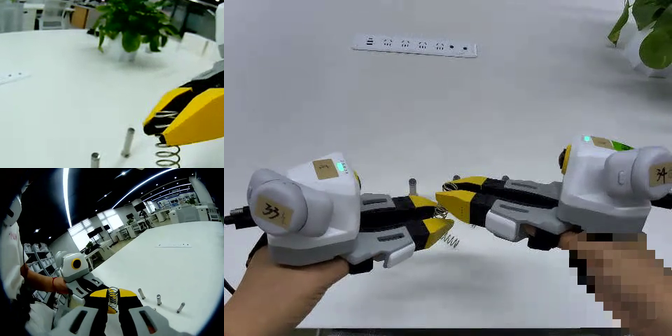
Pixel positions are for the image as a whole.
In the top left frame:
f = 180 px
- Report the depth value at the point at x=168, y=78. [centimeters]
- Somewhere near 68.0 cm.
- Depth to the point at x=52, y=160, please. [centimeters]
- Approximately 25.9 cm.
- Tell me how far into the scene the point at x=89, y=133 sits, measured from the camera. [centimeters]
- 33.4 cm or so.
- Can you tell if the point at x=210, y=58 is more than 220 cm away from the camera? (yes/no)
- no
